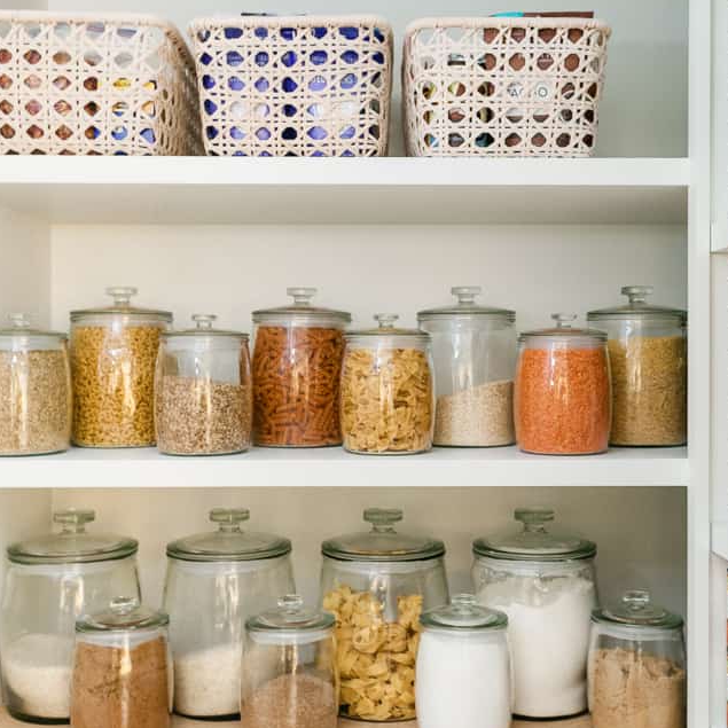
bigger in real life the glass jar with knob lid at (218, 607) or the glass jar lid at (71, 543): the glass jar with knob lid
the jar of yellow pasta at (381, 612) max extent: 0.9 feet
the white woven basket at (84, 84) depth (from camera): 4.8 feet
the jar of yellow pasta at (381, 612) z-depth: 5.1 feet
